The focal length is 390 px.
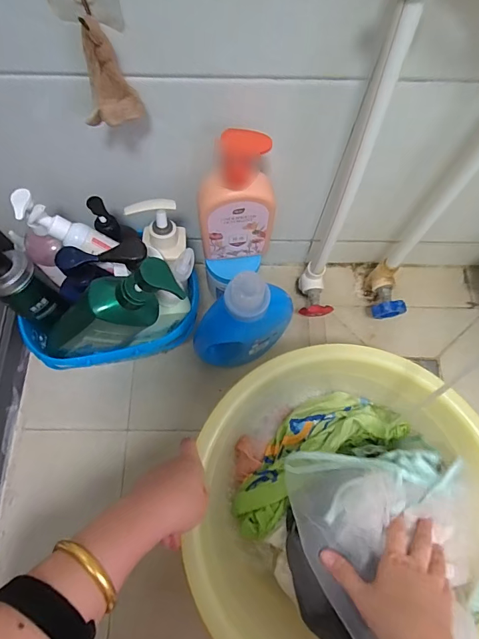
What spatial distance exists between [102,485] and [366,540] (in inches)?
15.34

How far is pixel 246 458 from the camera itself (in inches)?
22.27

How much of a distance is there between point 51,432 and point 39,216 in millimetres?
358

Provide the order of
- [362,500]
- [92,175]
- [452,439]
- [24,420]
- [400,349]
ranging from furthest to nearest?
[400,349] > [24,420] > [92,175] > [452,439] > [362,500]

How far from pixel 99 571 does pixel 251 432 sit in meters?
0.331

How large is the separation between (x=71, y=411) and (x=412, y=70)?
0.650 metres

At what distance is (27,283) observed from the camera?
511 mm

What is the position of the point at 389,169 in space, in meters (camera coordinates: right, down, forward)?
(0.208, -0.208, 0.547)

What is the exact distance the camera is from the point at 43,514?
59.2 centimetres

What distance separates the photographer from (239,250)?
0.594 metres

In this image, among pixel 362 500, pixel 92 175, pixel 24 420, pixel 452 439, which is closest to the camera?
pixel 362 500

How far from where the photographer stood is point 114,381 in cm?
66.5

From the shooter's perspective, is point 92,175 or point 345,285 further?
point 345,285

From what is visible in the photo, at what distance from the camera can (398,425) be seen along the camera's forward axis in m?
0.540

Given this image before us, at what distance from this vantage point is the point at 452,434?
0.499 m

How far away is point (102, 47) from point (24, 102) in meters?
0.242

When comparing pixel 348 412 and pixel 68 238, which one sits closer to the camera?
pixel 68 238

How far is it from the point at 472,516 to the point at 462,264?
45.2cm

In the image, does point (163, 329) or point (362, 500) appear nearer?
point (362, 500)

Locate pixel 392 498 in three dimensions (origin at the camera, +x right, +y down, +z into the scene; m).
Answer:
(0.178, 0.208, 0.458)

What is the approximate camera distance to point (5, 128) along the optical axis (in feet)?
1.678

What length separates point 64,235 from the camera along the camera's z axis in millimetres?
481

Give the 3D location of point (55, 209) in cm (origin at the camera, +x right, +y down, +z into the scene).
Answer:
(-27.0, -16.2, 57.8)
